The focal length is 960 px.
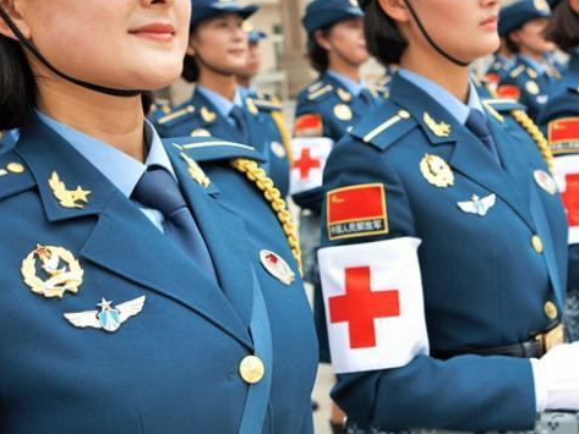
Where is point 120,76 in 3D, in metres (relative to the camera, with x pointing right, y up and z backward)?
(-0.25, 0.21, -1.45)

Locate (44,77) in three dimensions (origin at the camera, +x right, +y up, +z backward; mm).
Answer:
(-379, 218, -1530)

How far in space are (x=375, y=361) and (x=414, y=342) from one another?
0.30ft

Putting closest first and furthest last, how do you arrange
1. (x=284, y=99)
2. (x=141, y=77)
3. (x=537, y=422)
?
(x=141, y=77) → (x=537, y=422) → (x=284, y=99)

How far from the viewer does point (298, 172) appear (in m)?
5.54

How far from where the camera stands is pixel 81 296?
138 cm

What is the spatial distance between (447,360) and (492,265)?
0.78ft

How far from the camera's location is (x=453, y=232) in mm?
2145

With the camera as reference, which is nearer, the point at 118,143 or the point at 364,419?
the point at 118,143

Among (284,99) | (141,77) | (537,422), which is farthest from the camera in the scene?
(284,99)

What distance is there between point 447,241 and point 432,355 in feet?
0.93

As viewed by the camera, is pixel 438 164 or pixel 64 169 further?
pixel 438 164

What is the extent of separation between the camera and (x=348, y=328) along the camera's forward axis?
2.05m

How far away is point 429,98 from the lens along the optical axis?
2320 millimetres

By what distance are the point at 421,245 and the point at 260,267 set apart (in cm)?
66

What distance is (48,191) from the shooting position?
4.74 ft

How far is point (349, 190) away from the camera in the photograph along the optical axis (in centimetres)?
212

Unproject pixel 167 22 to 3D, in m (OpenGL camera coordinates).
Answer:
(-0.18, 0.30, -1.47)

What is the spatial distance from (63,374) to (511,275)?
1.16 m

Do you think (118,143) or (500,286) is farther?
(500,286)

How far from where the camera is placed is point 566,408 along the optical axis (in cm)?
204

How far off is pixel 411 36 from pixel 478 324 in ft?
2.46

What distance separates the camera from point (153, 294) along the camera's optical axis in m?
1.40
